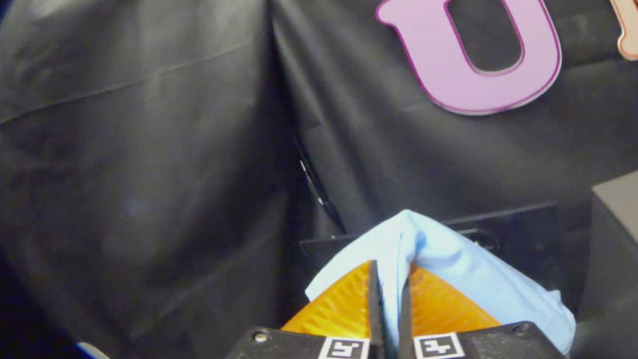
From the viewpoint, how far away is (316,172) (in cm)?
56.4

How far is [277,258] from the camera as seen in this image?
0.489 m

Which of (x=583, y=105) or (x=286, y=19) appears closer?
(x=583, y=105)

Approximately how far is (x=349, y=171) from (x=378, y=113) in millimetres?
140

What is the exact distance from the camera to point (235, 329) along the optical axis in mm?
405

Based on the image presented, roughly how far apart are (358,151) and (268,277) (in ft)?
1.023

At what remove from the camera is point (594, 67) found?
236mm

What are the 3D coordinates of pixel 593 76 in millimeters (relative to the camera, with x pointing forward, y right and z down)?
(245, 410, -175)

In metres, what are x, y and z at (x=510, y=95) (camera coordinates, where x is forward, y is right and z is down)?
(0.339, 0.291, -0.147)

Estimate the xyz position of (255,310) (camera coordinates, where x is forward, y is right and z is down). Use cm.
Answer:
(43.9, -12.8, 26.4)

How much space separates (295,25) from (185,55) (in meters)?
0.225

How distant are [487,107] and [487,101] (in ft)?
0.037

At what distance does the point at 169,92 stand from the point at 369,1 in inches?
14.88

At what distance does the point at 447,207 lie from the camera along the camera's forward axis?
47.7 cm

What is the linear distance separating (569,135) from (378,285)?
0.433m

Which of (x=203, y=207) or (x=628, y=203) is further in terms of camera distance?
(x=203, y=207)

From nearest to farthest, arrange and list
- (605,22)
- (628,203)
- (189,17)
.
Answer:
(628,203) → (605,22) → (189,17)

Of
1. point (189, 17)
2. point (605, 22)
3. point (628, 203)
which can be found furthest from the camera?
point (189, 17)

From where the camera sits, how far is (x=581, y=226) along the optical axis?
344mm

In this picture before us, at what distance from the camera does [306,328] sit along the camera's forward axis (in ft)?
0.285

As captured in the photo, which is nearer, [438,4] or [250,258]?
[438,4]

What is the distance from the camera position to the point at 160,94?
370mm

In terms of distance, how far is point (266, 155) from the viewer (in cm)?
49.9
